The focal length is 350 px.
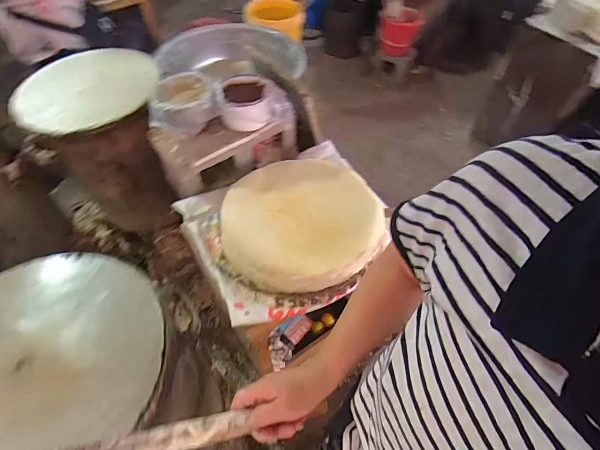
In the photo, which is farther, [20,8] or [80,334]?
[20,8]

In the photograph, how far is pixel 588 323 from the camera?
0.161 metres

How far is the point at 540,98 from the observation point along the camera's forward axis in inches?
63.72

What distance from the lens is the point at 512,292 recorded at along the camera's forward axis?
0.654 feet

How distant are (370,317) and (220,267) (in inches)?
17.72

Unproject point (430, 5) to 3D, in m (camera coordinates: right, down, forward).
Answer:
(0.797, -1.339, 2.104)

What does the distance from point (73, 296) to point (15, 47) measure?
1.203 metres

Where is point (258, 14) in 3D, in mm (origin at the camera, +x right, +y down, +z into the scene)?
(-190, -965, 1583)

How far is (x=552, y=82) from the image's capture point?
158.5cm

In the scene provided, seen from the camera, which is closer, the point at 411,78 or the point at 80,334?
the point at 80,334

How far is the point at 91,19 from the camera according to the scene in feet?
4.265

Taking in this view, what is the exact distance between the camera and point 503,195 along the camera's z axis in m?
0.229

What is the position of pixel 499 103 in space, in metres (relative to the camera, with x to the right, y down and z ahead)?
(1.001, -0.610, 1.728)

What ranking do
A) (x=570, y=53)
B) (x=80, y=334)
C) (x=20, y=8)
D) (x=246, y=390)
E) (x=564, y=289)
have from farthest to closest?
(x=570, y=53)
(x=20, y=8)
(x=80, y=334)
(x=246, y=390)
(x=564, y=289)

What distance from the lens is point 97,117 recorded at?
900 millimetres

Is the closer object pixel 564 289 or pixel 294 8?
pixel 564 289

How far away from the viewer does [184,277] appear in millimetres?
1268

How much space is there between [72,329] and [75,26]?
1243 millimetres

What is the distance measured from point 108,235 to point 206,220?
23.11 inches

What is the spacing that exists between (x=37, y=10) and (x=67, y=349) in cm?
122.1

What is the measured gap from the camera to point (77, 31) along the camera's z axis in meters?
1.269

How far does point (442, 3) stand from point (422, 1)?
0.118m

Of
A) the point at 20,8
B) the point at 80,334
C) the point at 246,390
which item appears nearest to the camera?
the point at 246,390
